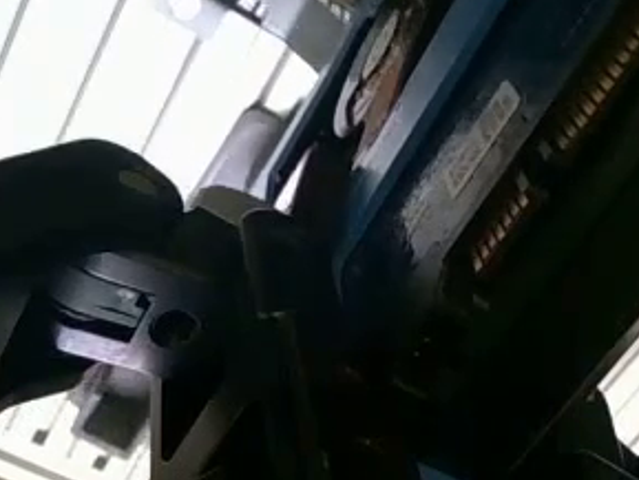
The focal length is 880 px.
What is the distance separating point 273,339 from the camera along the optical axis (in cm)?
9.8

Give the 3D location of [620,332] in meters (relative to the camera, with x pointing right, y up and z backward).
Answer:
(0.035, -0.011, -0.101)

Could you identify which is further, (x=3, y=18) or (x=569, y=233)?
(x=3, y=18)

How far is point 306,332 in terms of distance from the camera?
0.332 ft

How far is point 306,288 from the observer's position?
11.2 centimetres

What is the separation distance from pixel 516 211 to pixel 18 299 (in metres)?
0.06

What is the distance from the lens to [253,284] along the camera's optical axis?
0.356 ft

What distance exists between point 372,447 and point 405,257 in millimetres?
38

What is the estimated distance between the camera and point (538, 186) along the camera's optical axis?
0.10m

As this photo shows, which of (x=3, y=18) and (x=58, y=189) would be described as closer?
(x=58, y=189)

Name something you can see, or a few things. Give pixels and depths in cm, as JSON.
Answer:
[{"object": "disk", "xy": [545, 78], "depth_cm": 10.3}]

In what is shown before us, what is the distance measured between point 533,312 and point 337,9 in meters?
0.19

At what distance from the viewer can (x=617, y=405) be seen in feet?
1.68

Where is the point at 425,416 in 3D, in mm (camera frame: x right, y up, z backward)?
(14, -23, -111)

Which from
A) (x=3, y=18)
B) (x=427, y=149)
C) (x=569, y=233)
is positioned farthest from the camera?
(x=3, y=18)

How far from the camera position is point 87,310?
4.17 inches

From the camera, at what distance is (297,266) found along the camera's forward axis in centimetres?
11.7
